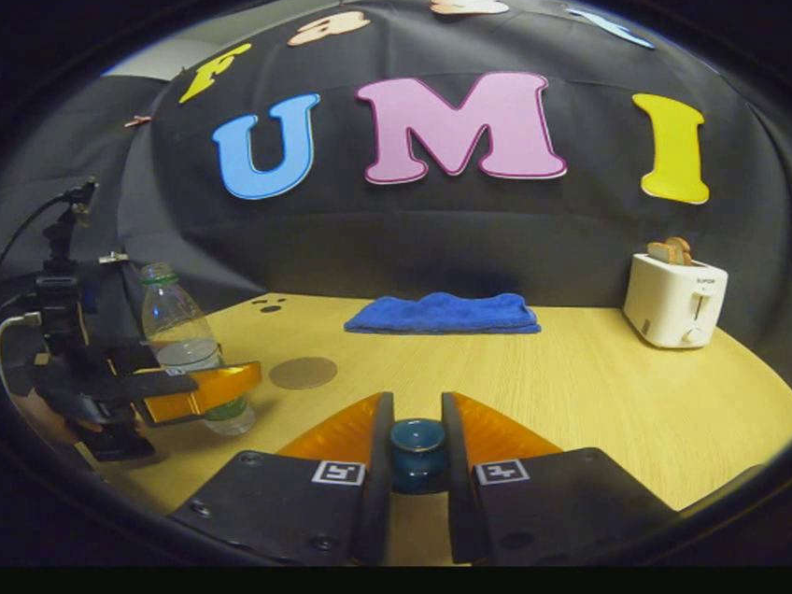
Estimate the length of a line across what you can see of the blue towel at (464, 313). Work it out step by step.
Physical span: about 35.0 cm
Edge pixels: (358, 313), (532, 313)
Span in the image = 532 - 358 = 174 px
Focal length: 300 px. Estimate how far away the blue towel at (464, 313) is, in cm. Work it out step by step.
Distance from the camera = focal length * physical span / span in the image = 300 * 35.0 / 174 = 60.3 cm
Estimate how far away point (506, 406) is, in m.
0.315
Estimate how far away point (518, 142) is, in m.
0.471
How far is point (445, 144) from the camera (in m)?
0.507
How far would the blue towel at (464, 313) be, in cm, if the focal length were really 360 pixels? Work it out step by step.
Distance from the camera = focal length * physical span / span in the image = 360 * 35.0 / 174 = 72.4 cm
